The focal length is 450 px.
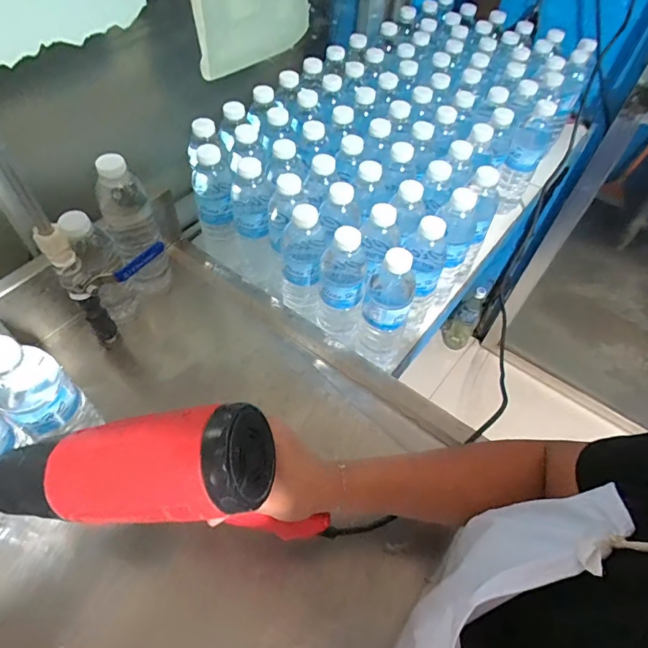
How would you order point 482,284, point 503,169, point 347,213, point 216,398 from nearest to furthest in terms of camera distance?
point 216,398 < point 347,213 < point 503,169 < point 482,284

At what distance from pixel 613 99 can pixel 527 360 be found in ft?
3.06

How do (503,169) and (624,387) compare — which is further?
(624,387)

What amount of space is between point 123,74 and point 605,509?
787 mm

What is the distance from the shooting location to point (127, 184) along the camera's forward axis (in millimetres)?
534

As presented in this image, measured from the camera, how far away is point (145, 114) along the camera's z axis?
709 millimetres

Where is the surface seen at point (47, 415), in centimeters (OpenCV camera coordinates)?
(-25.9, 8.6, 42.1)

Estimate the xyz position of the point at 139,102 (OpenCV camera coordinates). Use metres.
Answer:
(-0.286, -0.343, 0.698)

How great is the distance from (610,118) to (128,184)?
1.09m

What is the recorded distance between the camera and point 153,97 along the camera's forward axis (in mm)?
691

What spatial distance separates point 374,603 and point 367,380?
25.3 cm

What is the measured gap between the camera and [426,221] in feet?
1.75

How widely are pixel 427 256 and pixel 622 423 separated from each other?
4.345ft

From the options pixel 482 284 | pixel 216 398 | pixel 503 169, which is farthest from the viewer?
pixel 482 284

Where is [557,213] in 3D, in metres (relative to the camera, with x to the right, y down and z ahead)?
(0.696, -0.330, 1.342)

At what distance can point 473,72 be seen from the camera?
31.23 inches

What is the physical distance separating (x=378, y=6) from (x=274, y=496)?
97.9cm

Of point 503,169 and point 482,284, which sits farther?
point 482,284

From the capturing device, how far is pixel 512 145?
75.4 cm

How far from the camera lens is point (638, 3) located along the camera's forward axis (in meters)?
0.75

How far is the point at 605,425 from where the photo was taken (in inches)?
59.61

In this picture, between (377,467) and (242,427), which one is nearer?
(242,427)

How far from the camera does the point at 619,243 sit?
2.06m
